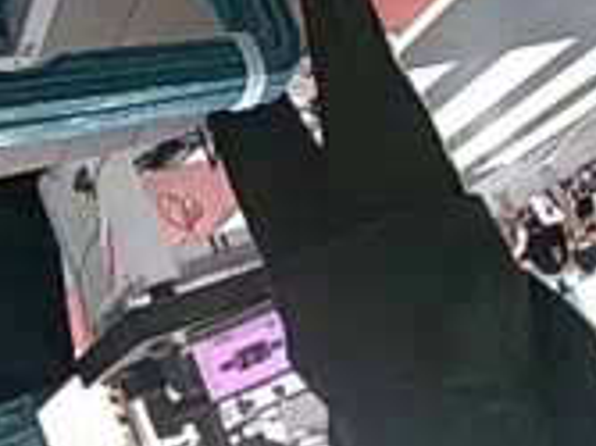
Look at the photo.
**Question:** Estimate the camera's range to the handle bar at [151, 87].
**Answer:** 16 cm

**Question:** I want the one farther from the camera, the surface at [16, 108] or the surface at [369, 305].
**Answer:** the surface at [369, 305]

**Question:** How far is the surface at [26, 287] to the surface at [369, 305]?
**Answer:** 154 cm

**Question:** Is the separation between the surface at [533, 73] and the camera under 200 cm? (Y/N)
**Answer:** N

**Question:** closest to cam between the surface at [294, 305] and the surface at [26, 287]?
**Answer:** the surface at [294, 305]

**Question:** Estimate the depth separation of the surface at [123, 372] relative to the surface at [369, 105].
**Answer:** 106 cm

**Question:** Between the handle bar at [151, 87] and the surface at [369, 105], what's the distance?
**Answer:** 125 cm

